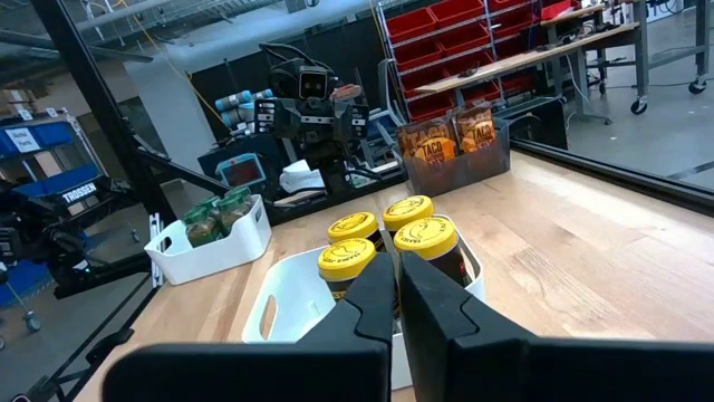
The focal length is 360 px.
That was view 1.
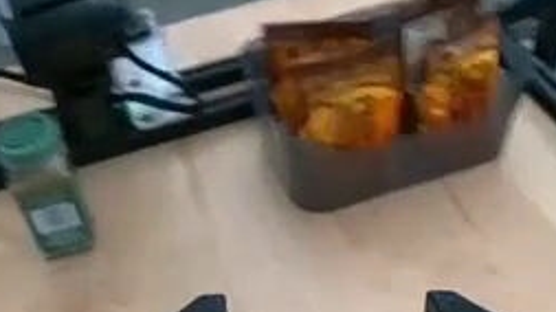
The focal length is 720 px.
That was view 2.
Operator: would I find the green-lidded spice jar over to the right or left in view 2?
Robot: Left
